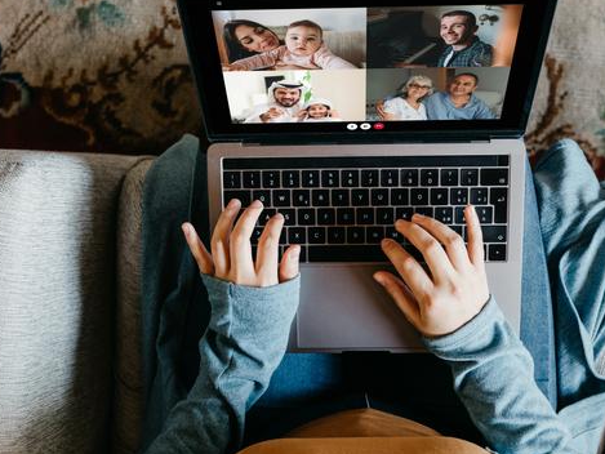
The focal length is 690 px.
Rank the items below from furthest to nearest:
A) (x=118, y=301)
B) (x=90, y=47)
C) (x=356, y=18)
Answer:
(x=90, y=47) > (x=118, y=301) > (x=356, y=18)

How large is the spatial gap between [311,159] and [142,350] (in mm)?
394

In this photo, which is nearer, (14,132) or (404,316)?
(404,316)

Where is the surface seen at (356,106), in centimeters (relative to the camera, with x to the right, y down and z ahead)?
(7, -15, 87)

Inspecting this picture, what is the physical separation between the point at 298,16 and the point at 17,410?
619 mm

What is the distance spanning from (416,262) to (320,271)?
0.14m

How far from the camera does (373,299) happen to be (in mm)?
894

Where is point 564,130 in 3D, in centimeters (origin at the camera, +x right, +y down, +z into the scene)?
(47, -17, 121)

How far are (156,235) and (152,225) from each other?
0.6 inches

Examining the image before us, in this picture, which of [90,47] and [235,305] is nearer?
[235,305]

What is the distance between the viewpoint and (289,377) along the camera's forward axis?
959 millimetres

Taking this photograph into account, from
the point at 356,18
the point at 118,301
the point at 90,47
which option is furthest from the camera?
the point at 90,47

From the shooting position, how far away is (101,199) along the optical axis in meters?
1.02

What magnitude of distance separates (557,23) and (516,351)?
0.66 metres

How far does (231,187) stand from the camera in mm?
897

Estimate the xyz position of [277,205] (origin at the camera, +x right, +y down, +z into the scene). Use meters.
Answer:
(-0.03, -0.03, 0.90)

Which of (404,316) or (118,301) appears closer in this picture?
(404,316)

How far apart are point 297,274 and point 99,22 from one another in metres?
0.70

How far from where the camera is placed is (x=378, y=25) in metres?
0.79

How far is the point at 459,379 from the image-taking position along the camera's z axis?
0.81m

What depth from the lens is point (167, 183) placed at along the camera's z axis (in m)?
1.00

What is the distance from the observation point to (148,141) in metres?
1.29

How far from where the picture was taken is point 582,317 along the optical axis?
3.02ft
